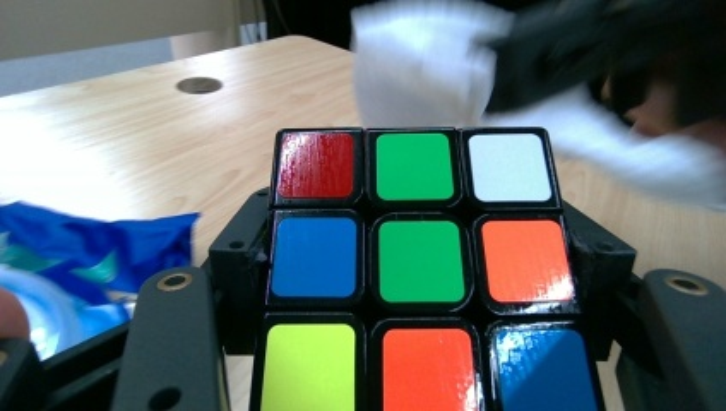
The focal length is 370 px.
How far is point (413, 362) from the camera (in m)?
0.07
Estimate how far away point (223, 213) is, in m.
0.26
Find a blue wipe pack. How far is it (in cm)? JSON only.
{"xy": [77, 257], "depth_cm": 18.8}
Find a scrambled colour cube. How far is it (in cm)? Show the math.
Location: (411, 274)
Edges: (269, 269), (572, 269)
Span in pixels = 572 - 269 = 303 px
Physical span ≈ 6.1 cm
Distance = focal length * physical span / span in pixels = 370 * 6.1 / 303 = 7.4 cm
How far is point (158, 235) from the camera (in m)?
0.19
